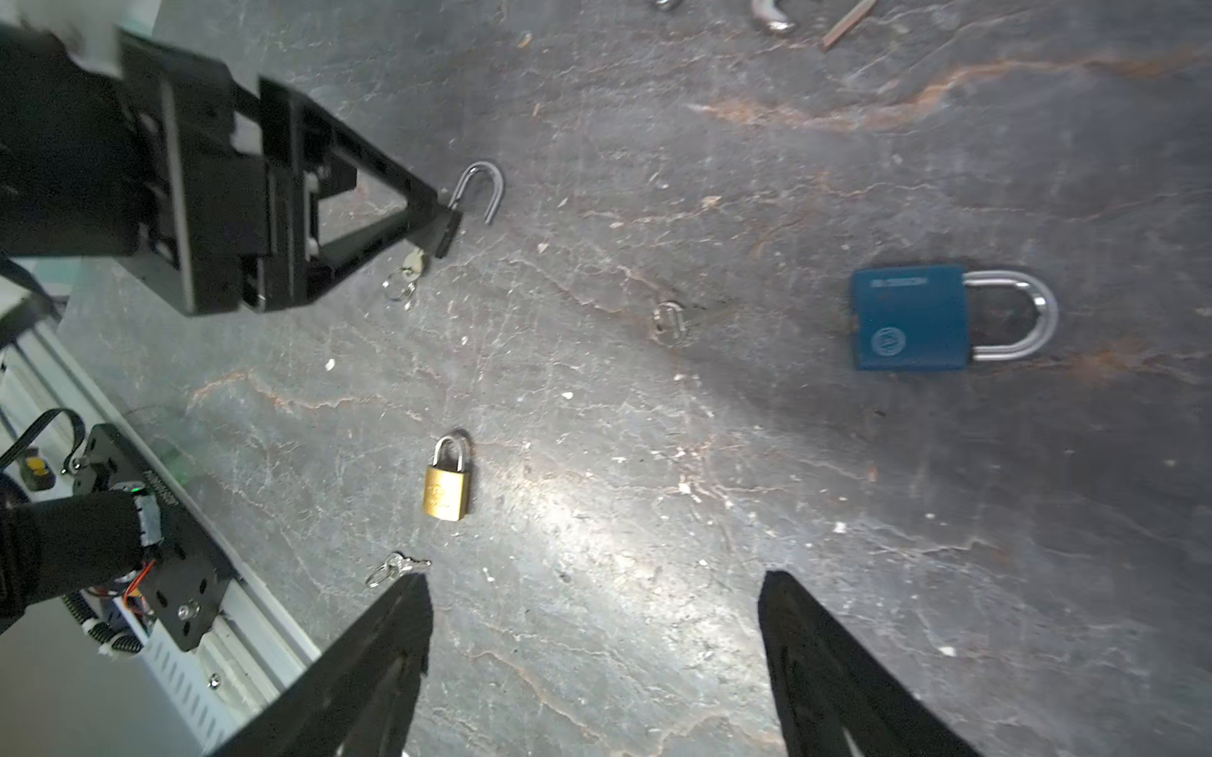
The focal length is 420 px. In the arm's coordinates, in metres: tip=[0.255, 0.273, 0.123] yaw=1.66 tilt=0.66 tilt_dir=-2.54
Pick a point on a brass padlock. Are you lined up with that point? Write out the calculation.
Brass padlock: pixel (444, 482)
Going straight down, the gripper lands at: (675, 500)
Offset right in the image ≈ -0.125 m
Offset up in the image ≈ 0.003 m
Image right, in the arm's axes = (cos(yaw), sin(yaw)) = (cos(1.66), sin(1.66)) = (-0.089, 0.996)
Image up, in the arm's axes = (-sin(yaw), cos(yaw)) = (-0.996, -0.089)
Move = offset right * image right + offset up * image up = -0.125 * (-0.089, 0.996) + 0.003 * (-0.996, -0.089) = (0.008, -0.125) m
New position = tip + move = (0.255, 0.273) + (0.008, -0.125) = (0.263, 0.148) m
Length of the move = sqrt(0.008^2 + (-0.125)^2) = 0.125 m
Lined up (within 0.02 m)? 0.125 >= 0.02, so no
